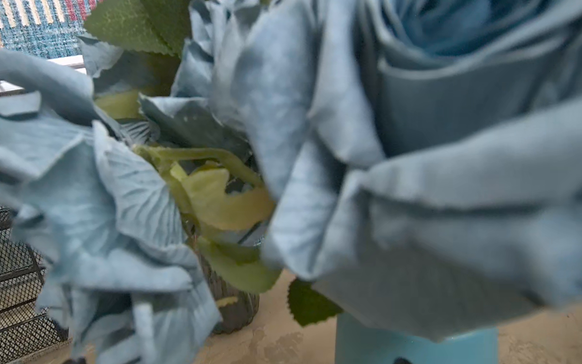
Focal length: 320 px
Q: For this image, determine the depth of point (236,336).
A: 44.2 centimeters.
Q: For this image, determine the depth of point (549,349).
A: 41.3 centimeters.
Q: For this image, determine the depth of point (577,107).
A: 5.4 centimeters.
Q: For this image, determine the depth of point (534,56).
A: 6.0 centimeters.
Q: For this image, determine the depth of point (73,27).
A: 40.5 centimeters.
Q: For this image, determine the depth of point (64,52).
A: 40.5 centimeters.
